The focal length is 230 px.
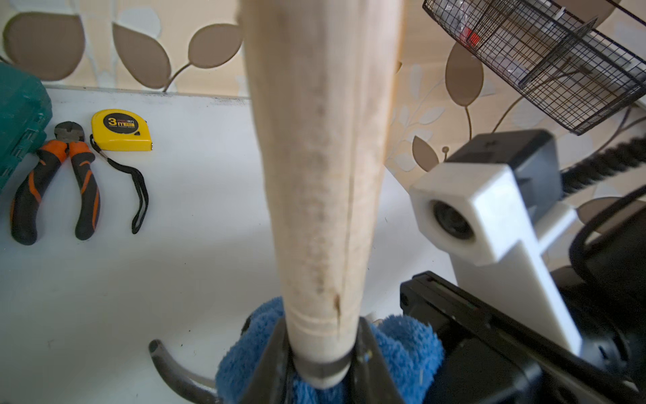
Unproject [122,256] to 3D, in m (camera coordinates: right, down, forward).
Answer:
(-0.211, 0.055, 0.238)

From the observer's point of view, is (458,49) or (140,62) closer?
(140,62)

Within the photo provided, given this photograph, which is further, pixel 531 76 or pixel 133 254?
pixel 531 76

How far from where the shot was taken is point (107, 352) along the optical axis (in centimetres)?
19.5

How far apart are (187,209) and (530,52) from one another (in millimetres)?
642

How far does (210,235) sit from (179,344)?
11.7cm

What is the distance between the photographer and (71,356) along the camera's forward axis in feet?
0.604

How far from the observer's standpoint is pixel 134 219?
258 mm

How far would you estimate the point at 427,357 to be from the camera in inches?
3.99

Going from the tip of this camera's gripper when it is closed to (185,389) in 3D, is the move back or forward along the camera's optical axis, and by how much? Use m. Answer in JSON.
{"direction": "forward", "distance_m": 0.106}

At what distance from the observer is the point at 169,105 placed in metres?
0.390

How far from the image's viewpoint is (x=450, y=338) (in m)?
0.125

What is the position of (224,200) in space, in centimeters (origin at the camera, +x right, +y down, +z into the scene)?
(-14.4, -0.1, 33.5)

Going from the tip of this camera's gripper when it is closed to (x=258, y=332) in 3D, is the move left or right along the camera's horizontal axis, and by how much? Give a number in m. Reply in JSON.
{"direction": "left", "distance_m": 0.028}

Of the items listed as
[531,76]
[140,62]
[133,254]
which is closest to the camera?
[133,254]

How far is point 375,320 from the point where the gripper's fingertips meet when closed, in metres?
0.287

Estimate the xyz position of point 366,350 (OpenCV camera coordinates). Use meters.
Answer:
(0.015, 0.047, 0.076)

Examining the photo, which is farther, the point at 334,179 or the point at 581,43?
the point at 581,43

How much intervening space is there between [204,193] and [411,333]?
31.2 centimetres

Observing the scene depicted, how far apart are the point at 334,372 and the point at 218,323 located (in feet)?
0.733

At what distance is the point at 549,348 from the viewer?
9.9 cm

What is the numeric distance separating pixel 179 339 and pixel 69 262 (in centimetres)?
12.4

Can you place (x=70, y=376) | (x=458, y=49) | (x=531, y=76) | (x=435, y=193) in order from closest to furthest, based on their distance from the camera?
(x=435, y=193), (x=70, y=376), (x=531, y=76), (x=458, y=49)

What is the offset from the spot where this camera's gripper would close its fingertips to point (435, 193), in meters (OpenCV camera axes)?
(0.052, -0.054, 0.008)

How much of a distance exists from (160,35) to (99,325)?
0.392 meters

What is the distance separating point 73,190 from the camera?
249 mm

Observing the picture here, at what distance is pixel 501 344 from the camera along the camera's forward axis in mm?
104
